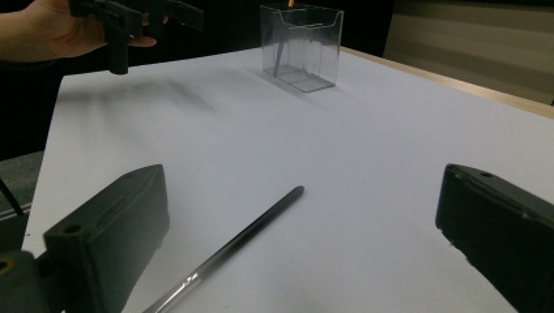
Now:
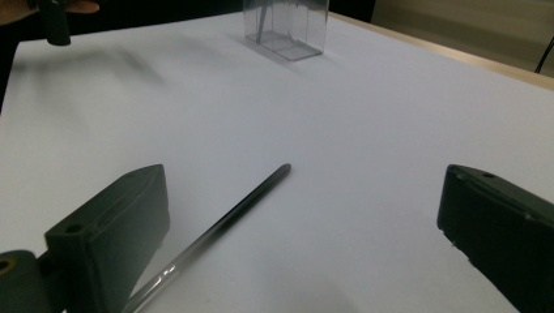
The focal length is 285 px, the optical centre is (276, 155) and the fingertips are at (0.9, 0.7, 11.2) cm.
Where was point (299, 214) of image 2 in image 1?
[311, 231]
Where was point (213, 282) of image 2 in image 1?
[231, 290]
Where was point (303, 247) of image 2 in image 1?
[313, 261]
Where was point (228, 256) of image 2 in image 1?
[245, 267]
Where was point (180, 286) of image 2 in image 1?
[203, 292]
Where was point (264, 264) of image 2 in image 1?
[277, 275]
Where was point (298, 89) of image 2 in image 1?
[311, 118]
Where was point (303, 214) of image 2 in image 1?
[314, 232]
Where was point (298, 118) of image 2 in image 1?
[311, 144]
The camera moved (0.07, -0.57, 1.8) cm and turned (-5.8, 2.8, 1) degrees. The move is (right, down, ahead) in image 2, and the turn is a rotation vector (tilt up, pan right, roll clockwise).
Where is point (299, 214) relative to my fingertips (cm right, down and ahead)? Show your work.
Same point in image 1: (311, 231)
Lens distortion: small
Without the rotation = (311, 231) rotated by (5.8, -2.8, -1) degrees = (297, 200)
Shift in y = 200 - 214 = -14 px
Pixels from centre = 200 - 155 = 45 px
Depth = (focal length * move down - pixels from centre * move ahead) / shift = (285 * (-0.57) - 45 * 1.8) / (-14) = (-162.45 - 81) / (-14) = -243.45 / (-14) = 17.4 cm
Right of the camera = (x - centre x) * depth / focal length = (299 - 276) * 17.4 / 285 = 1.4 cm
Down from the camera = (y - centre y) * depth / focal length = (214 - 155) * 17.4 / 285 = 3.6 cm
From the fingertips = (right, down, depth) - fingertips = (1.4, 3.6, 17.4) - (0.9, 0.7, 11.2) = (0.5, 2.9, 6.2) cm
Would the fingertips close on that exact spot? no
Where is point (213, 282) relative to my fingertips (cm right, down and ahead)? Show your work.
Same point in image 1: (231, 290)
Lens distortion: small
Without the rotation = (231, 290) rotated by (5.8, -2.8, -1) degrees = (221, 258)
Shift in y = 258 - 282 = -24 px
Pixels from centre = 258 - 155 = 103 px
Depth = (focal length * move down - pixels from centre * move ahead) / shift = (285 * (-0.57) - 103 * 1.8) / (-24) = (-162.45 - 185.4) / (-24) = -347.85 / (-24) = 14.5 cm
Right of the camera = (x - centre x) * depth / focal length = (213 - 276) * 14.5 / 285 = -3.2 cm
Down from the camera = (y - centre y) * depth / focal length = (282 - 155) * 14.5 / 285 = 6.5 cm
From the fingertips = (right, down, depth) - fingertips = (-3.2, 6.5, 14.5) - (0.9, 0.7, 11.2) = (-4.1, 5.8, 3.3) cm
Would the fingertips close on that exact spot? no
